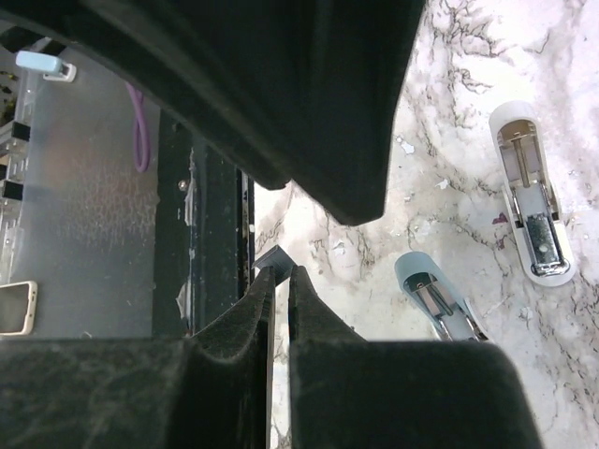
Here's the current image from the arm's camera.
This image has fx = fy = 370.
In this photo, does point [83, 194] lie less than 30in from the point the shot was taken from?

Yes

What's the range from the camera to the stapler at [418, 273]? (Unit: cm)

20.0

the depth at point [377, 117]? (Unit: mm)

88

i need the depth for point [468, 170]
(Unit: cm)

26.1

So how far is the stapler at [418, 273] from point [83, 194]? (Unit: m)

0.519

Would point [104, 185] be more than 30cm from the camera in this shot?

Yes

